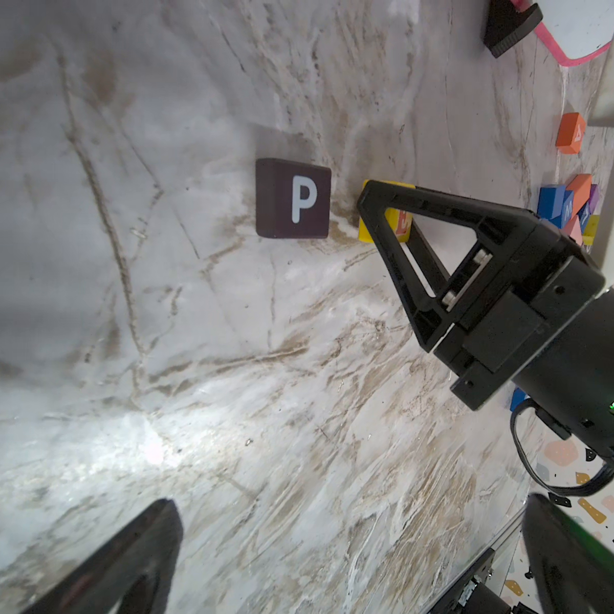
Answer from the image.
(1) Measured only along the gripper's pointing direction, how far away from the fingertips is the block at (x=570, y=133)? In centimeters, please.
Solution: around 32.1 cm
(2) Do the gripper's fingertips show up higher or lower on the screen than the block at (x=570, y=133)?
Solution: lower
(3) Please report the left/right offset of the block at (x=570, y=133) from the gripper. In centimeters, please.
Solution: right by 21.8 cm
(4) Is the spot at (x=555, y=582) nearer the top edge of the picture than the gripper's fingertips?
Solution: no
